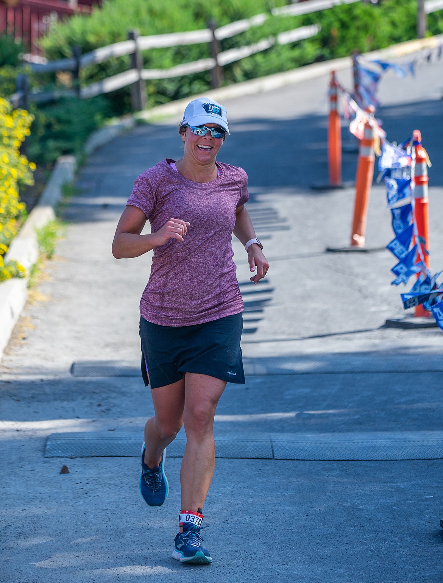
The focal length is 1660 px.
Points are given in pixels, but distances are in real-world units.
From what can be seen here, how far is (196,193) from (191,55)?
102 feet

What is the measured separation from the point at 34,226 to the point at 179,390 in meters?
10.7

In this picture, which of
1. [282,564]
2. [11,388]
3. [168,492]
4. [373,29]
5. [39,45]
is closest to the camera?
[282,564]

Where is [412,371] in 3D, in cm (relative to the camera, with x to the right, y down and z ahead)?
(132, 55, 1140)

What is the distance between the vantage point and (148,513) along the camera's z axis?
25.3 ft

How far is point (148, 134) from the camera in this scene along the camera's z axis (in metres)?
29.2

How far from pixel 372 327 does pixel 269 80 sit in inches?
977

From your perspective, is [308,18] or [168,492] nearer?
[168,492]

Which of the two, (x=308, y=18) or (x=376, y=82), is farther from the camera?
(x=308, y=18)

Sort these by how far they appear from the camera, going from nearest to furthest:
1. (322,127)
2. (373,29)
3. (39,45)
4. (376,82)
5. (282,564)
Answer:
(282,564) → (376,82) → (322,127) → (39,45) → (373,29)

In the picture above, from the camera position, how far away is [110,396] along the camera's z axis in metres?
10.9

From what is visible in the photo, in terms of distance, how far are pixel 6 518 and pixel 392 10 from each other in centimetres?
4250

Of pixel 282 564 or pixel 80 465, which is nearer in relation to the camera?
pixel 282 564

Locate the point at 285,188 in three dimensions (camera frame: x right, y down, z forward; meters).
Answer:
(0.86, -1.39, 22.31)

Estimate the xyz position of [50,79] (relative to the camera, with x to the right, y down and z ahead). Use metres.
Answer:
(-3.40, -4.22, 33.03)

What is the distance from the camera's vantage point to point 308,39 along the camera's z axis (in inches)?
1713

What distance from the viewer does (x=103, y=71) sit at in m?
33.9

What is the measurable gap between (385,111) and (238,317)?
78.2 ft

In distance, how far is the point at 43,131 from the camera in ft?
84.8

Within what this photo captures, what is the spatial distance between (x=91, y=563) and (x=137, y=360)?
5489mm

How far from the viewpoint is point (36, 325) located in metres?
13.7

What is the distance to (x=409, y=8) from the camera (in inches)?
1885

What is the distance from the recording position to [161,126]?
30.9 m
